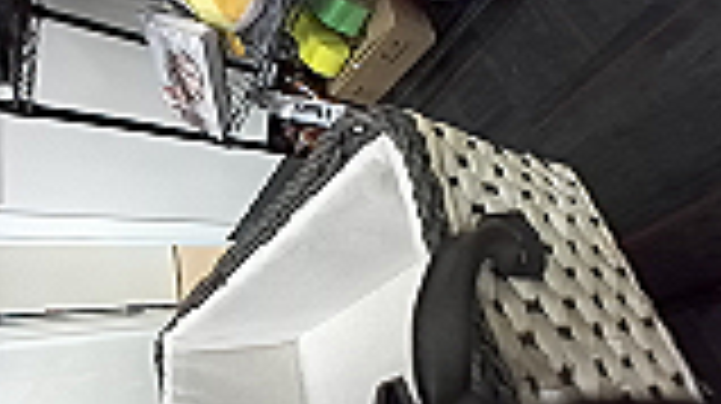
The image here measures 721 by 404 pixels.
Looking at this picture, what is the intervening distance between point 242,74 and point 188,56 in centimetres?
41.2

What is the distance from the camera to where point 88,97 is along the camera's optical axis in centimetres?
123.6

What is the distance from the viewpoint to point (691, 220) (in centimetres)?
72.4

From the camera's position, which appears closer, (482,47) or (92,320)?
(482,47)

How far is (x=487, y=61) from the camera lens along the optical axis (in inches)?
42.91

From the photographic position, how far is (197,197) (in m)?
1.805

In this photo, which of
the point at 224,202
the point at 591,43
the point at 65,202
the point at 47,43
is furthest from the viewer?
the point at 224,202

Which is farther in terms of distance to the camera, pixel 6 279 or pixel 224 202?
pixel 6 279

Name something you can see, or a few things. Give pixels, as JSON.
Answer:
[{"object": "loop handle", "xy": [451, 292]}]

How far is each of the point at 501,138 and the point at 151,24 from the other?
0.864m

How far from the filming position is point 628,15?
827 mm

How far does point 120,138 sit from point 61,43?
39.5 centimetres

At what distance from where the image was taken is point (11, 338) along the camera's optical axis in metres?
2.394

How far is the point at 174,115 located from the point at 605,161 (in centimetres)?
130.9

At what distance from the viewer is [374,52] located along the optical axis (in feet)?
3.098

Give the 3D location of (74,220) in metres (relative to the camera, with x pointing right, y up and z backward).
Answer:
(-1.211, -0.077, -1.657)

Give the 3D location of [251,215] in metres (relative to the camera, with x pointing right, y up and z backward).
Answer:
(-0.575, -0.072, -2.087)

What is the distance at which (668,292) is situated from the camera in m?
0.740
